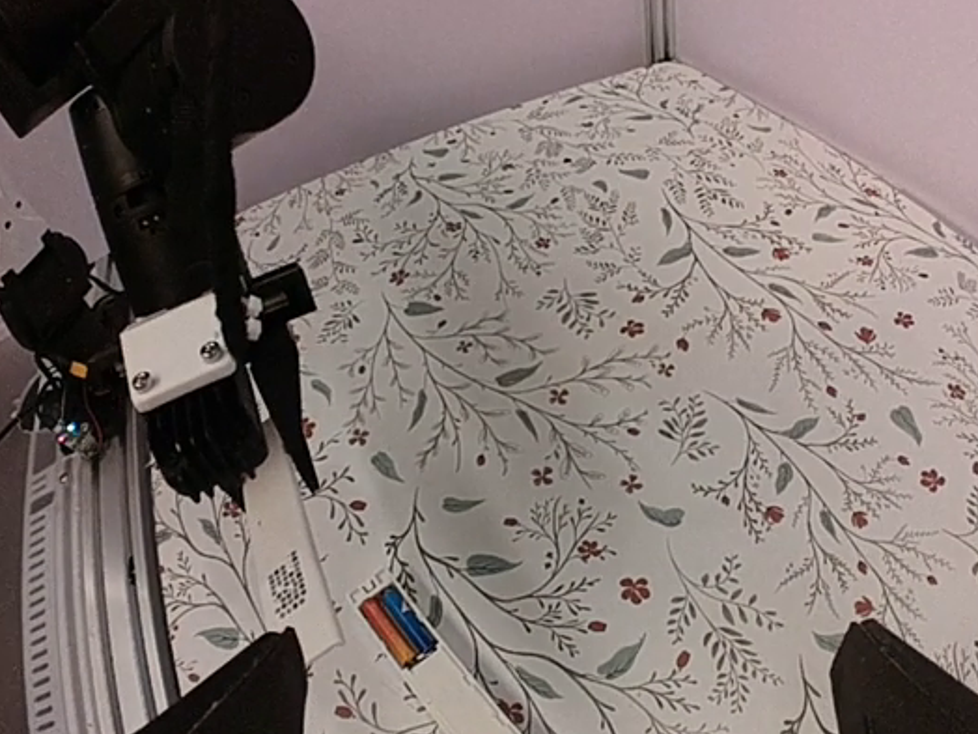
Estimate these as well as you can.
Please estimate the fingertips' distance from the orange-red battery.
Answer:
Estimated at 253 mm.
